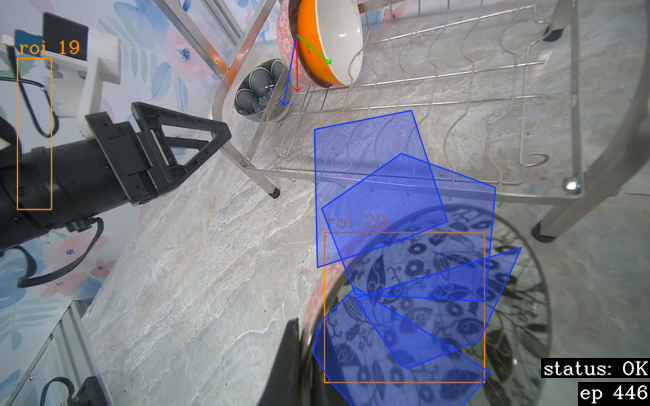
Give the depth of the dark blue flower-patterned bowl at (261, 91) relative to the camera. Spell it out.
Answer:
four hundred forty-two millimetres
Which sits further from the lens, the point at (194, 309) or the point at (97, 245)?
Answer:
the point at (97, 245)
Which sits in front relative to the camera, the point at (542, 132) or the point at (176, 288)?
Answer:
the point at (542, 132)
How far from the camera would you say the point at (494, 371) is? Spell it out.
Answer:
one hundred twenty-three millimetres
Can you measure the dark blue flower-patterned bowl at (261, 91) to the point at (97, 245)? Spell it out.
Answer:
four hundred ninety-five millimetres
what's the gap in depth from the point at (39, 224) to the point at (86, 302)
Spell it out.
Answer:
three hundred fifty-seven millimetres
